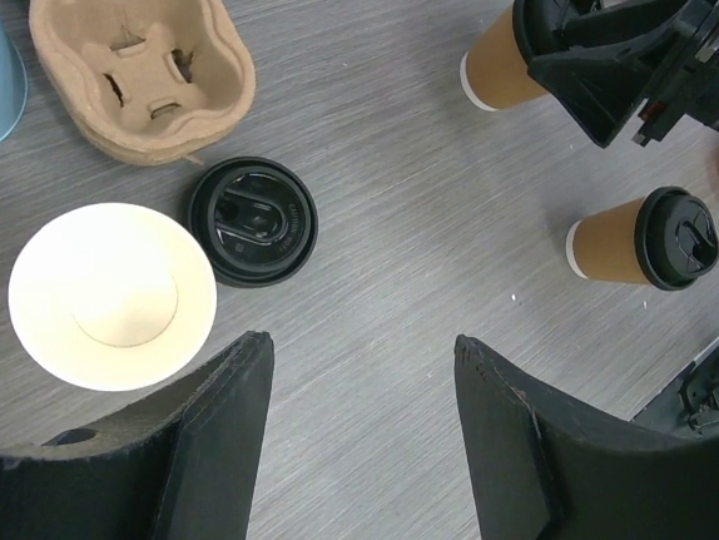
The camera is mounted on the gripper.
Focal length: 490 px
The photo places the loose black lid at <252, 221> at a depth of 32.6 centimetres.
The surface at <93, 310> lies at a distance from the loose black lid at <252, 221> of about 12.0 centimetres.
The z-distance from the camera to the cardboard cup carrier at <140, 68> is 31.7 centimetres.
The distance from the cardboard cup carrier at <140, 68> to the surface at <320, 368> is 23.9 centimetres.
